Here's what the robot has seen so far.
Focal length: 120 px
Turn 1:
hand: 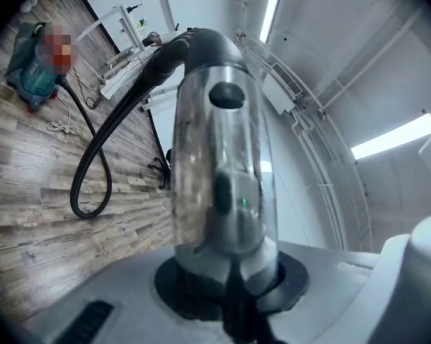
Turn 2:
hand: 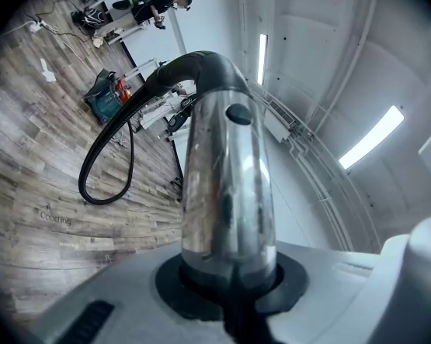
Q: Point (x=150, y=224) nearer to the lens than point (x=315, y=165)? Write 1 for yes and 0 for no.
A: 1
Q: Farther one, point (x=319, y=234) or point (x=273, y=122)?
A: Point (x=273, y=122)
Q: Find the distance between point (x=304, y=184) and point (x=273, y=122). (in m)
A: Approximately 1.79 m
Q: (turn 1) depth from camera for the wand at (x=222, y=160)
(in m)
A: Approximately 0.06 m
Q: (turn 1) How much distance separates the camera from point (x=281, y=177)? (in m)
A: Approximately 2.28 m
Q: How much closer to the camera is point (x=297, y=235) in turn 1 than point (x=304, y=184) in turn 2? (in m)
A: 0.42 m
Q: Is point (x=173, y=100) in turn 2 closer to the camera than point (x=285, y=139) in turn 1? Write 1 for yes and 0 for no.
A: 1
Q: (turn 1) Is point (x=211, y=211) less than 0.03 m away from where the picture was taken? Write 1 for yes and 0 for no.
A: 0
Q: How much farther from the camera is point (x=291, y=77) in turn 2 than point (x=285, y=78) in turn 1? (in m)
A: 0.28 m
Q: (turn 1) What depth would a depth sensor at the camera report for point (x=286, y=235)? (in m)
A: Approximately 2.05 m
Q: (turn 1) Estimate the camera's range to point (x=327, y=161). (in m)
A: Approximately 1.92 m
